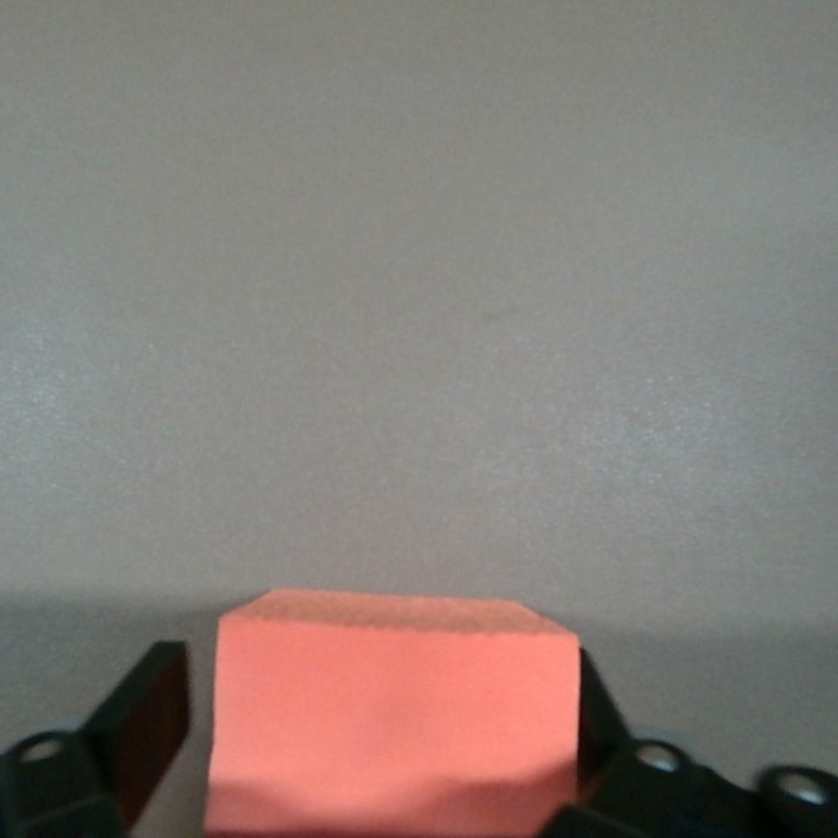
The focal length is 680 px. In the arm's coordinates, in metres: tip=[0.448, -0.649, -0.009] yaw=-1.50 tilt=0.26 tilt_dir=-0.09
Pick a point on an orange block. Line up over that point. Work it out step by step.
Orange block: at (386, 720)
Where the gripper would land: (371, 688)
Error right in the image ≈ 0.003 m
Error up in the image ≈ 0.005 m, after correcting for the viewing angle (in raw pixels, the point is below the landing spot)
Image right, in the arm's axes = (cos(yaw), sin(yaw)) = (cos(-1.50), sin(-1.50)) = (0.071, -0.997)
Image up, in the arm's axes = (-sin(yaw), cos(yaw)) = (0.997, 0.071)
Move = error right × image right + error up × image up = 0.003 × (0.071, -0.997) + 0.005 × (0.997, 0.071) = (0.005, -0.003) m
Goal = tip + move = (0.448, -0.649) + (0.005, -0.003) = (0.453, -0.652) m
Length of the move = √(0.005² + (-0.003)²) = 0.006 m
Lined up to begin with (within 0.02 m)? 0.006 < 0.02, so yes
